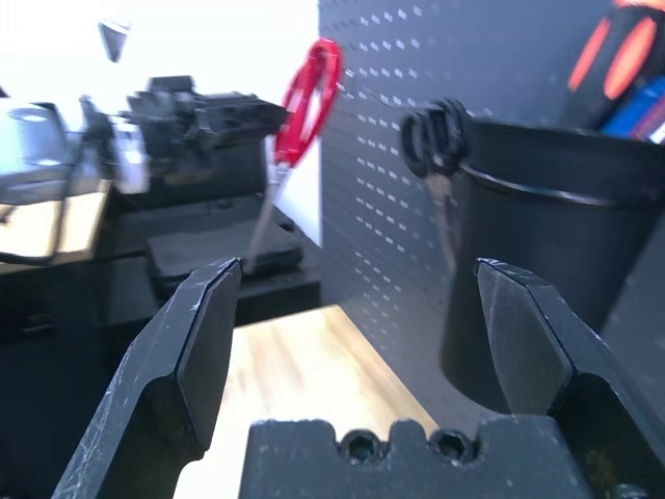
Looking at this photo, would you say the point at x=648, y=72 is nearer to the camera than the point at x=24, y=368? Yes.
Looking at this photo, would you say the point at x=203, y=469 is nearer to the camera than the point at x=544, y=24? No.
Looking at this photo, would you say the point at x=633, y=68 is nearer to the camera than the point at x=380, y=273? Yes.
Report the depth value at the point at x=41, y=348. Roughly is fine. Roughly 71 cm from the viewpoint.
